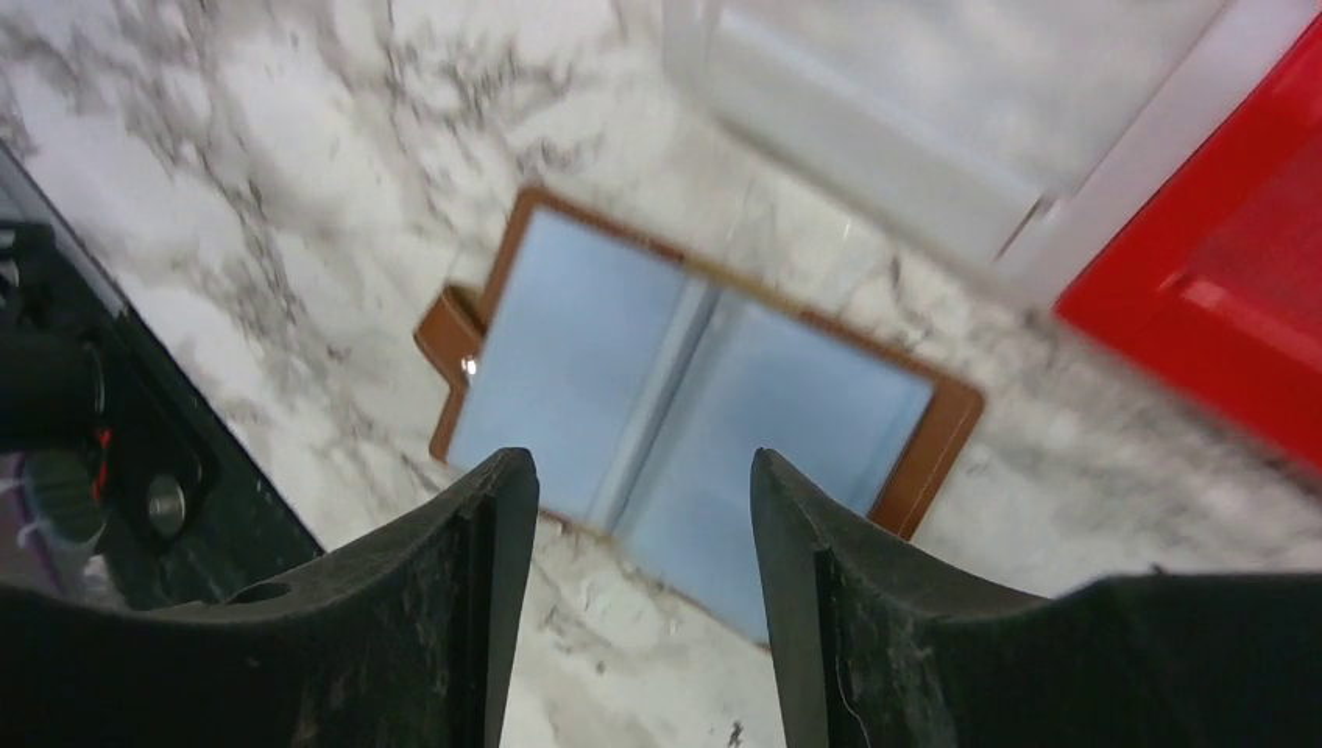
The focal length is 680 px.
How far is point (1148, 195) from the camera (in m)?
0.12
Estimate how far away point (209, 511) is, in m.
0.33
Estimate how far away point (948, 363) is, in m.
0.19
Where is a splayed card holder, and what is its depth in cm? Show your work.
Pixel: (625, 362)
Edges: (607, 533), (749, 281)
Apparent size = √((749 - 607)² + (533 - 281)²) = 289 px
Physical size ≈ 9.6 cm
Depth = focal length · physical size / apparent size = 680 · 9.6 / 289 = 22.6 cm
